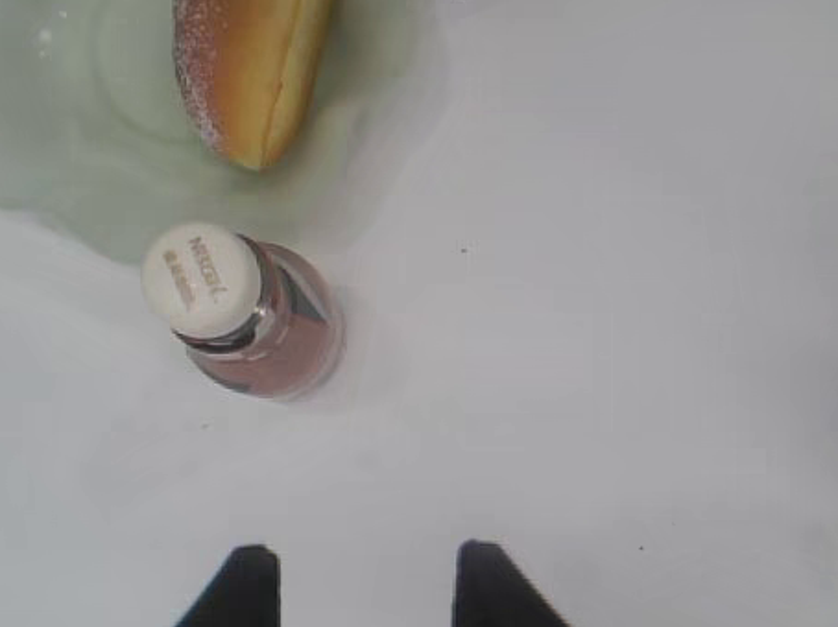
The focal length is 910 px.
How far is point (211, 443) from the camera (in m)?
0.41
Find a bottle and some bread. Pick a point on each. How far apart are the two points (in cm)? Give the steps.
Bottle: pixel (255, 318), depth ≈ 26.7 cm
Bread: pixel (250, 15), depth ≈ 35.9 cm
Gap across the image ≈ 12.5 cm
Depth gap = 35.9 - 26.7 = 9.2 cm
Distance = √(gap across the image² + depth gap²) = √(12.5² + 9.2²) = 15.5 cm
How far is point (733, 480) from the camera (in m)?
0.39
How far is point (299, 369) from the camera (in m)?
0.33
